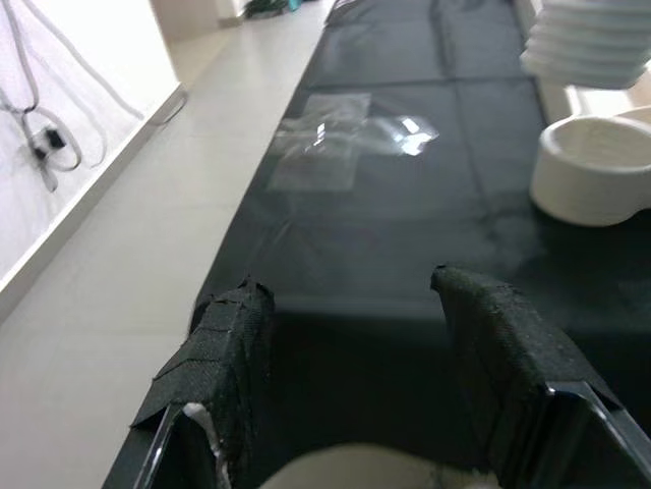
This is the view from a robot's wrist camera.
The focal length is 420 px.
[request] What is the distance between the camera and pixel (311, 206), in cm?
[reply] 25.4 cm.
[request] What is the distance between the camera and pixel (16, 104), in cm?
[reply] 124.7 cm.
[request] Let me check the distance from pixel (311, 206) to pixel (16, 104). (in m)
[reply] 1.435 m.
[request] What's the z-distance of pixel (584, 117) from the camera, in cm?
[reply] 22.5 cm.
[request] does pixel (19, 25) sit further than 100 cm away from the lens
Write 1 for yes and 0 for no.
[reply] 1
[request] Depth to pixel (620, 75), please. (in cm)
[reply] 18.2 cm.
